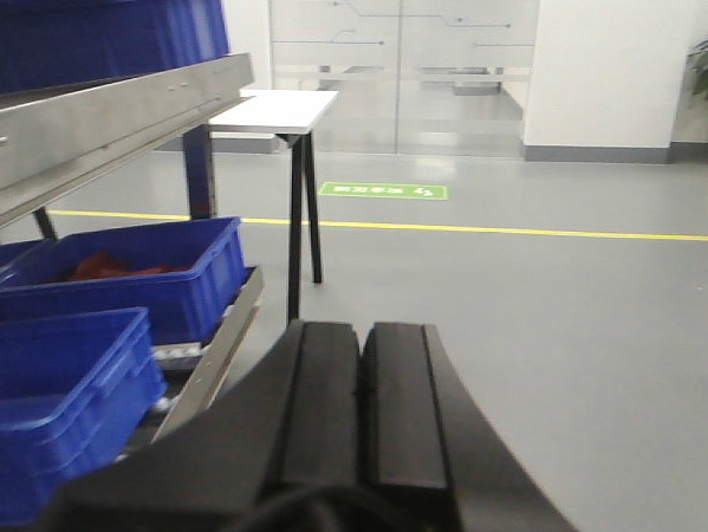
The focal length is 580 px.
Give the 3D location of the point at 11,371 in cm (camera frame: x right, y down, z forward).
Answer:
(-59.4, 18.3, 102.5)

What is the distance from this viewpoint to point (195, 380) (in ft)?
3.641

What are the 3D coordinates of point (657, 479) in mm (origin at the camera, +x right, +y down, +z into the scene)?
(778, 546, 1543)

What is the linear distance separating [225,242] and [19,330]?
0.422 metres

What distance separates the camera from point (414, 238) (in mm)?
3092

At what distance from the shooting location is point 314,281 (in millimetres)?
2482

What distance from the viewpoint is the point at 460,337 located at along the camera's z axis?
2133 millimetres

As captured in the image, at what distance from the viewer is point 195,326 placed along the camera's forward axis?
45.36 inches

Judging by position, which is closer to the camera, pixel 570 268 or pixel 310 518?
pixel 310 518

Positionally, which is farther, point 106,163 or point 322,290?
point 322,290

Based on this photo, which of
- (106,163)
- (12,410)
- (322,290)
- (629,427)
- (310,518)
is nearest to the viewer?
(310,518)

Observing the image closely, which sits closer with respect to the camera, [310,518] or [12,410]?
[310,518]

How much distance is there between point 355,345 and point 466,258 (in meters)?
2.753

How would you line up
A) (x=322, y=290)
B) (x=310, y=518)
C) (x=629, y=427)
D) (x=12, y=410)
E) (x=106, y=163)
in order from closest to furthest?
(x=310, y=518)
(x=106, y=163)
(x=12, y=410)
(x=629, y=427)
(x=322, y=290)

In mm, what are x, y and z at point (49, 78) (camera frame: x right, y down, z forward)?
(-484, -298, 916)

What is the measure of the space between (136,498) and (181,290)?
43.15 inches

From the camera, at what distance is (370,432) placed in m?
0.088

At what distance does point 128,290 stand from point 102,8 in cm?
49.4

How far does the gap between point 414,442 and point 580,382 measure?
2008mm

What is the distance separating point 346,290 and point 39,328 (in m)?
1.512

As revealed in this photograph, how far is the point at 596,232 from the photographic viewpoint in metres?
3.076

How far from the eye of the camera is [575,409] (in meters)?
1.799

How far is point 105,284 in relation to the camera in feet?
3.583
